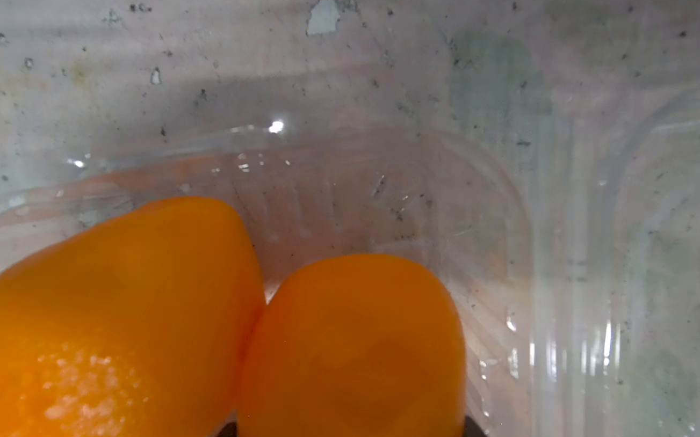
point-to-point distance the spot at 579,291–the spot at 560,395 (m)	0.044
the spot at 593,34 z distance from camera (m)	0.126
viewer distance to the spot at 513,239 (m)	0.140
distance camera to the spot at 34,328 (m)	0.067
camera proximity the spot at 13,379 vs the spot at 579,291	spot at 13,379
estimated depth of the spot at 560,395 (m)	0.154
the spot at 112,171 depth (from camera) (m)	0.132
